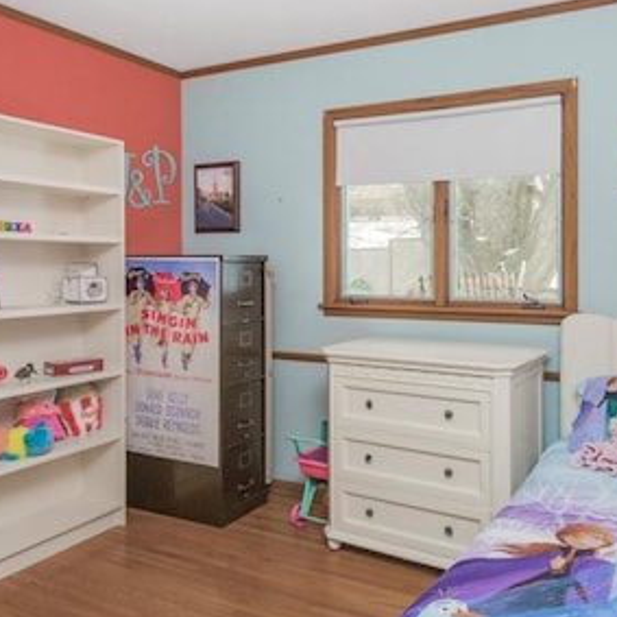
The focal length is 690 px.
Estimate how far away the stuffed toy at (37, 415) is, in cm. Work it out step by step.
Endpoints: (15, 419), (63, 419)
Physical size ~ 22.4 cm
Size in pixels = 63 - 15 = 48 px
Depth = focal length * physical size / size in pixels = 690 * 22.4 / 48 = 322.0 cm
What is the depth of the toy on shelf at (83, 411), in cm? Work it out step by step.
Endpoints: (81, 386), (81, 436)
Physical size ~ 24.6 cm
Size in pixels = 436 - 386 = 50 px
Depth = focal length * physical size / size in pixels = 690 * 24.6 / 50 = 339.5 cm
